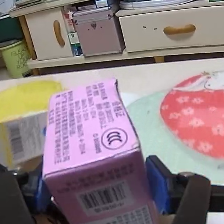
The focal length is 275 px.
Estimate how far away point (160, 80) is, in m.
0.30
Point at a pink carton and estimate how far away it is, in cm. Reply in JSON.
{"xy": [95, 144], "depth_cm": 10.4}
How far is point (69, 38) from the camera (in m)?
1.33
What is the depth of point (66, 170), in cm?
9.6
